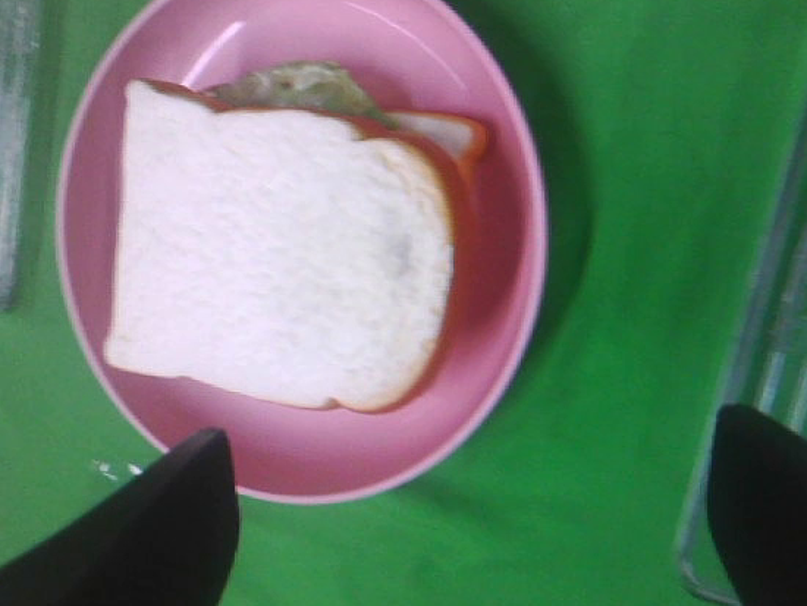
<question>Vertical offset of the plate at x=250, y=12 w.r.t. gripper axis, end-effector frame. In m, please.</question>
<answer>0.067 m up</answer>
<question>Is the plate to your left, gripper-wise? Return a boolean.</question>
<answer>True</answer>
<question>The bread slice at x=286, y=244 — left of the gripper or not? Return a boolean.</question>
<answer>True</answer>
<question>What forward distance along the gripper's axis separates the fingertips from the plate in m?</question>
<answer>0.210 m</answer>
